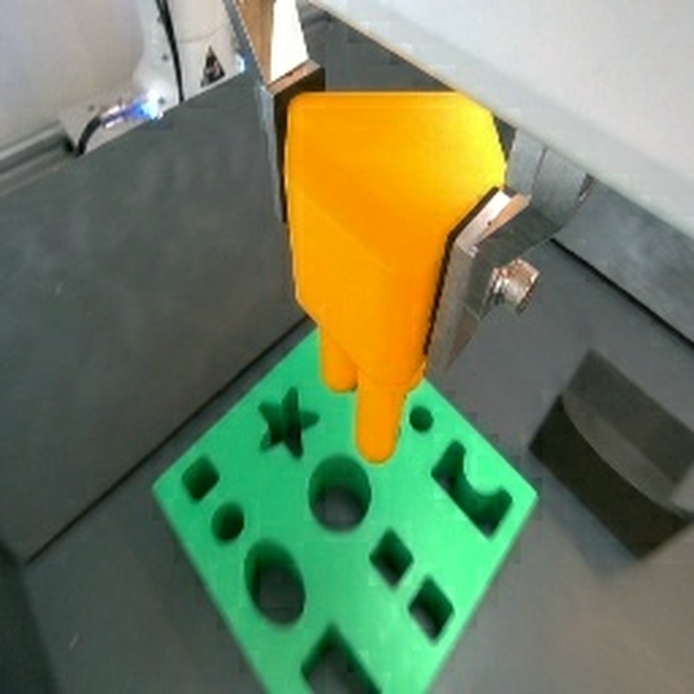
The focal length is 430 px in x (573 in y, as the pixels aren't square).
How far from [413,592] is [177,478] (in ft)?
0.656

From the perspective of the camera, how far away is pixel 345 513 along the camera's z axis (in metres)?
0.388

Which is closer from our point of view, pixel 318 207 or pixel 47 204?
pixel 318 207

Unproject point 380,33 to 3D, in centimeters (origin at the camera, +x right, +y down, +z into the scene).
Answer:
(0.8, -4.4, 7.9)

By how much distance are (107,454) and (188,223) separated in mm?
173

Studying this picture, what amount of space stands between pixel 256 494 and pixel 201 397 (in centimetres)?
12.3

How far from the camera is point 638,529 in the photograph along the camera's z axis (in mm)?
361

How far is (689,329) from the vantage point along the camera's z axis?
0.495 meters

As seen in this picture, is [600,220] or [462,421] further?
[600,220]

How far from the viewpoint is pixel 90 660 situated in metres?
0.330

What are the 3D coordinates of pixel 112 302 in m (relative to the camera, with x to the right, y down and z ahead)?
(-0.190, -0.030, 0.353)

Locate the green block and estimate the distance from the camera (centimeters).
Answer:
[410, 511], 34.2 centimeters

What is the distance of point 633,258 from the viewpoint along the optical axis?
54.7 cm

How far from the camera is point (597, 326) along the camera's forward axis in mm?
504

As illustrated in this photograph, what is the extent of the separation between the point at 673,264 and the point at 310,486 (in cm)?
51.7

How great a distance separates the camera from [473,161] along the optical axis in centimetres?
12.3

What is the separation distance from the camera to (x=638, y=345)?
1.613 feet

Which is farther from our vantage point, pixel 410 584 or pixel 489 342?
pixel 489 342
